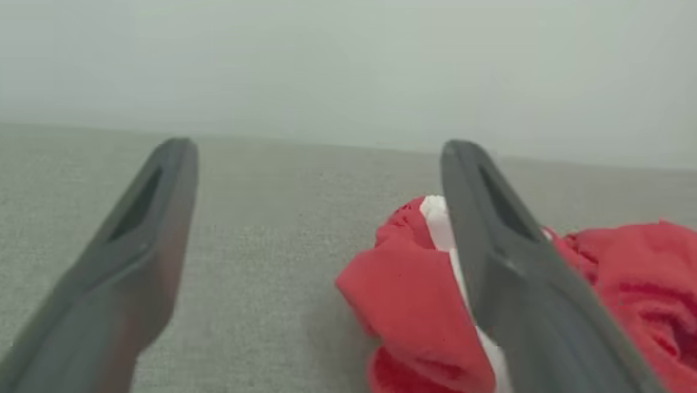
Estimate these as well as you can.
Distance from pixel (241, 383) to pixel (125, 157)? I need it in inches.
7.3
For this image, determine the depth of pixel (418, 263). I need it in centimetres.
23.3
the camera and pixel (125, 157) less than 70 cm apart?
yep
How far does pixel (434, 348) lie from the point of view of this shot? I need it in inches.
8.5
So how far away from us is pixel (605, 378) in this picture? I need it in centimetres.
7.2
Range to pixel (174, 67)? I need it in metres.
0.559
